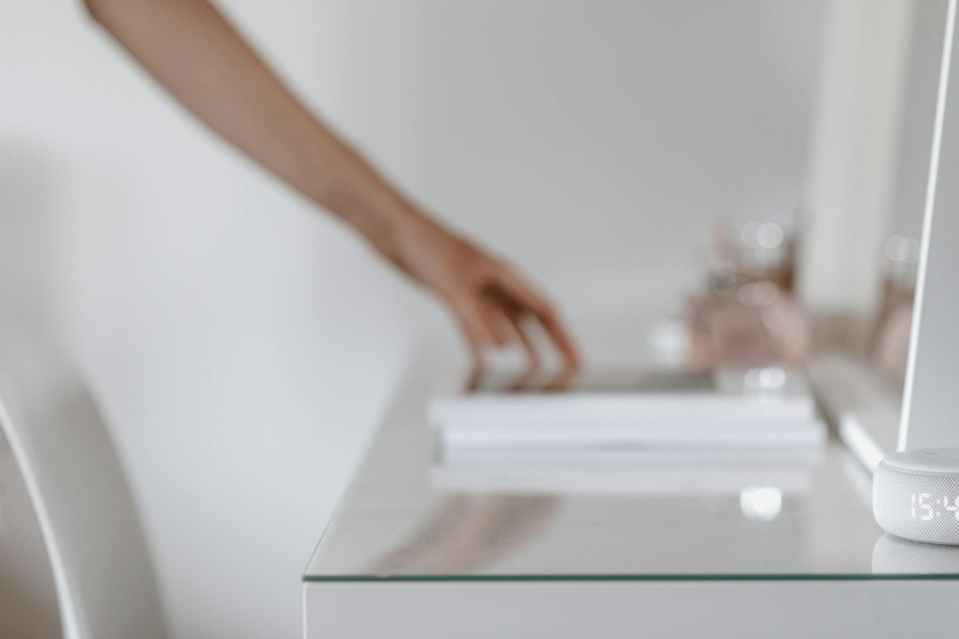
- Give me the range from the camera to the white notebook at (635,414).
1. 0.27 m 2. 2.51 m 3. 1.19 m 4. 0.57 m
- 3.
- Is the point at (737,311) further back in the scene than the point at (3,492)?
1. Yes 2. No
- 1.
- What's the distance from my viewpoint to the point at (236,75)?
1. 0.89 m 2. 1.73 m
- 2.
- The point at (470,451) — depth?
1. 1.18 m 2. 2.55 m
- 1.
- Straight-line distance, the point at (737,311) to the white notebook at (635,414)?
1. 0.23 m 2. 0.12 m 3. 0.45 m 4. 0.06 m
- 3.
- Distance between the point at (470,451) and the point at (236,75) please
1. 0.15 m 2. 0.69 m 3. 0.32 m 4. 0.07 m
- 2.
